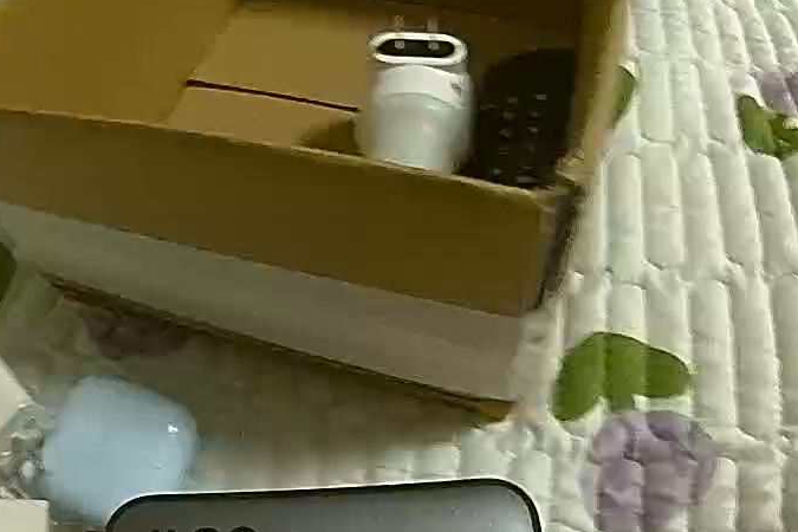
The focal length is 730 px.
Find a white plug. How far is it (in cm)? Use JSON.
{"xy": [421, 93], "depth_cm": 24.9}
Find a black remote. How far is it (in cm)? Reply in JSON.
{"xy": [520, 116], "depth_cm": 26.3}
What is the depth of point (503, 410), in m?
0.229
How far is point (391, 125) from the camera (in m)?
0.250
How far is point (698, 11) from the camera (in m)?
0.310
